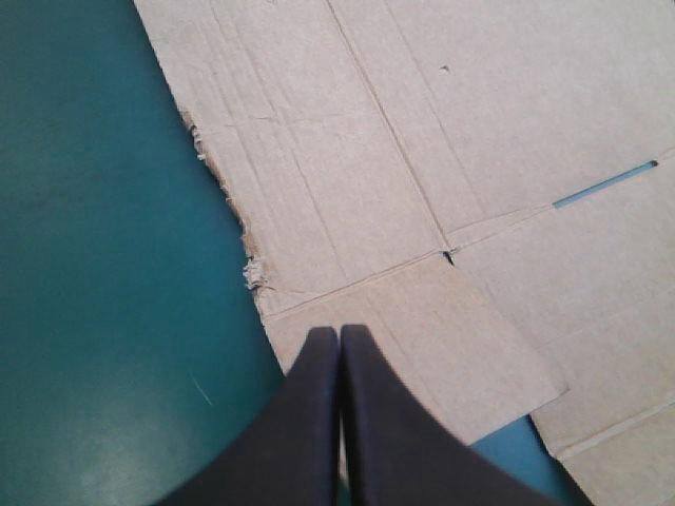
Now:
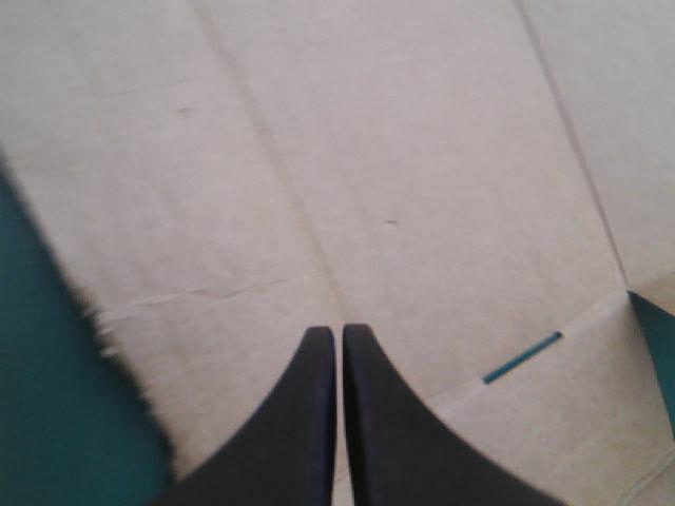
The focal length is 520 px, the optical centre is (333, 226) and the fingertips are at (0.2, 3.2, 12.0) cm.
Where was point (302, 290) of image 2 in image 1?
[356, 122]
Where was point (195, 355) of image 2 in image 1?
[262, 162]
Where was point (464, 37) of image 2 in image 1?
out of view
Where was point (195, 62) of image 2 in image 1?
out of view
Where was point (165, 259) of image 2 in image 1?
[244, 96]
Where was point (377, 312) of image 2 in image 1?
[429, 142]
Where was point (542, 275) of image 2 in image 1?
[625, 105]
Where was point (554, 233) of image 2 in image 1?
[636, 65]
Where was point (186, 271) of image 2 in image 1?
[259, 104]
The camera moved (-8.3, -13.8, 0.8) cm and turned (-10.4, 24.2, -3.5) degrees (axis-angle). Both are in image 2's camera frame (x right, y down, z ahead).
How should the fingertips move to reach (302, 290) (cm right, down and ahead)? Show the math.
Same point in image 1: (356, 122)
Lens distortion: small
Corrected for the turn = (356, 122) rotated by (10.4, -24.2, 3.5) degrees = (131, 0)
Parallax in y = 0 - 290 = -290 px
Pixels from centre = 0 - 226 = -226 px
Depth = (focal length * move down - pixels from centre * move ahead) / parallax = (520 * (-13.8) - (-226) * 0.8) / (-290) = (-7176 - (-180.8)) / (-290) = -6995.2 / (-290) = 24.1 cm
Right of the camera = (x - centre x) * depth / focal length = (302 - 333) * 24.1 / 520 = -1.4 cm
Down from the camera = (y - centre y) * depth / focal length = (290 - 226) * 24.1 / 520 = 3.0 cm
From the fingertips = (right, down, depth) - fingertips = (-1.4, 3.0, 24.1) - (0.2, 3.2, 12.0) = (-1.6, -0.2, 12.1) cm
Is that point where the fingertips would close? no
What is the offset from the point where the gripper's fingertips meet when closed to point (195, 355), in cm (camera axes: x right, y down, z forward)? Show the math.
Same point in image 1: (262, 162)
Lens distortion: small
Corrected for the turn = (262, 162) rotated by (10.4, -24.2, 3.5) degrees = (7, 28)
Parallax in y = 28 - 355 = -327 px
Pixels from centre = 28 - 226 = -198 px
Depth = (focal length * move down - pixels from centre * move ahead) / parallax = (520 * (-13.8) - (-198) * 0.8) / (-327) = (-7176 - (-158.4)) / (-327) = -7017.6 / (-327) = 21.5 cm
Right of the camera = (x - centre x) * depth / focal length = (195 - 333) * 21.5 / 520 = -5.7 cm
Down from the camera = (y - centre y) * depth / focal length = (355 - 226) * 21.5 / 520 = 5.3 cm
From the fingertips = (right, down, depth) - fingertips = (-5.7, 5.3, 21.5) - (0.2, 3.2, 12.0) = (-5.9, 2.1, 9.5) cm
Is that point where the fingertips would close? no
